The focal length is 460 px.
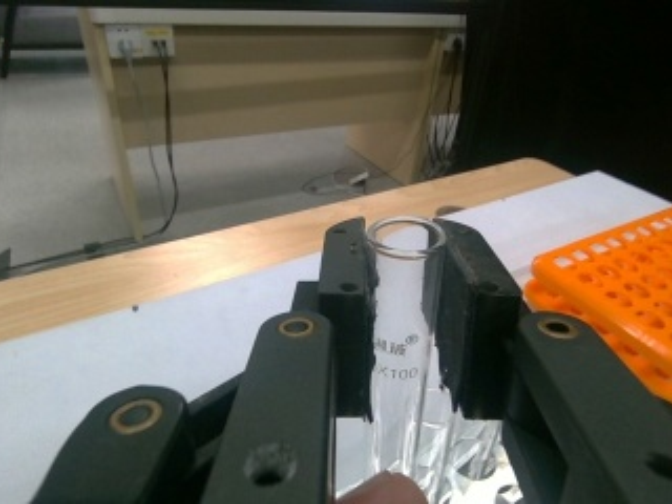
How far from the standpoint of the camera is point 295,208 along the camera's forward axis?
1.797 meters

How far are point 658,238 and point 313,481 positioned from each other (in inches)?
16.76

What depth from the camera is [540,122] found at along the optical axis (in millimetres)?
1361

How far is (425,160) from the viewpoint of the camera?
1.950 metres

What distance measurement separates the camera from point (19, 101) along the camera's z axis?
273.3cm

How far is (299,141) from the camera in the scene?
241.1 centimetres

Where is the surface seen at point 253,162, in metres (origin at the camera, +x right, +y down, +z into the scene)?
(-0.384, -0.415, 2.138)

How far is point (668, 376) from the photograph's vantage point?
0.279m

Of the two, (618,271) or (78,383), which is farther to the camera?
(618,271)

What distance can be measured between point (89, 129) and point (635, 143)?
2.486 meters

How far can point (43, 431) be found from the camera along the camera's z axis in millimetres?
247

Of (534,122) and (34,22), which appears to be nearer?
(534,122)

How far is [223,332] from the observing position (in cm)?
31.7

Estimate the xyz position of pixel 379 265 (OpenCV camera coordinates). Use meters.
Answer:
(0.009, 0.003, 0.091)

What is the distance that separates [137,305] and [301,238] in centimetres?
17.3

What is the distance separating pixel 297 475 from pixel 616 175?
1.378 meters
